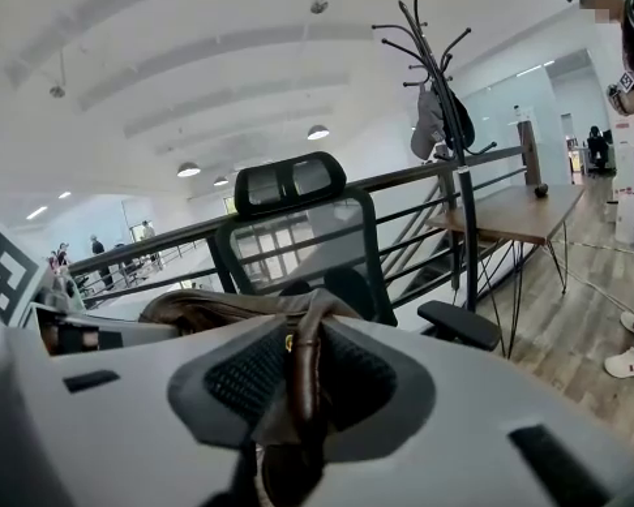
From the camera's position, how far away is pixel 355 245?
0.640 m

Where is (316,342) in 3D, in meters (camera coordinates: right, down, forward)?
(0.000, 0.049, 0.105)

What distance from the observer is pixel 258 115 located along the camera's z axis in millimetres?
3682

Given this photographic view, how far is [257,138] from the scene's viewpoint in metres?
4.118

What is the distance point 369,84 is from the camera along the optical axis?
10.095 feet

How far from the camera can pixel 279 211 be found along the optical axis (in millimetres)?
597

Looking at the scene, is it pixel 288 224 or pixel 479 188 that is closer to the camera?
pixel 288 224

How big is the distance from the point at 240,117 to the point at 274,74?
126.8 centimetres

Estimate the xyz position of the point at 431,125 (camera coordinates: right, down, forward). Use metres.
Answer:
(0.422, -0.441, 0.565)

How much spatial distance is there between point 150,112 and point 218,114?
1.482 m

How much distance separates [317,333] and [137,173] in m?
5.979

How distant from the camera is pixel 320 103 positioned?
3865 millimetres

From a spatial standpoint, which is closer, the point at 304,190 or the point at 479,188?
the point at 304,190

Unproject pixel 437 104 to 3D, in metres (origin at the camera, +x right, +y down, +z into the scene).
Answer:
(0.459, -0.523, 0.538)

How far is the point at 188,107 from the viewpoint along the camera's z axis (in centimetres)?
289.5

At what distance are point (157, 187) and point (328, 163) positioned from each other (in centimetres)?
554.4

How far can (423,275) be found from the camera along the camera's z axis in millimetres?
2618

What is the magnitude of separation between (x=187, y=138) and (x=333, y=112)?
11.889 ft

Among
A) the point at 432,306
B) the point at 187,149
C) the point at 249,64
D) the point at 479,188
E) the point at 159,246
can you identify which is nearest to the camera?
the point at 432,306

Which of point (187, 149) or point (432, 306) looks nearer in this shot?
point (432, 306)

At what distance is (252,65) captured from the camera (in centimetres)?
246.5

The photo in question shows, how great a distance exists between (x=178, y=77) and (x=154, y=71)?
0.447 metres

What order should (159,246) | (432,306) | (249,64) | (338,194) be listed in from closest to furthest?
(432,306)
(338,194)
(159,246)
(249,64)
